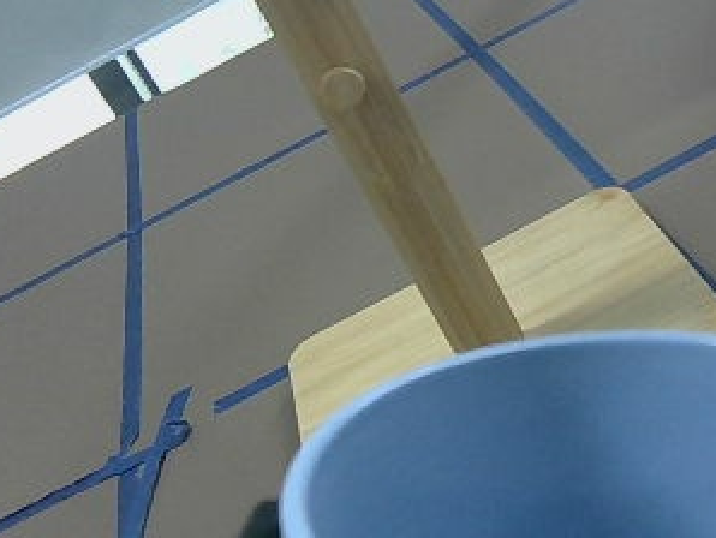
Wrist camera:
From this vantage point, how far off is point <657, 318>? (in cm) A rough figure will do.
Answer:
38 cm.
From this vantage point, how far off is point <553, 344>? (in cm) A rough figure will do.
Answer:
16 cm.
From this vantage point, how far off is point <260, 349>? (in cm) A rough figure will do.
Answer:
52 cm.
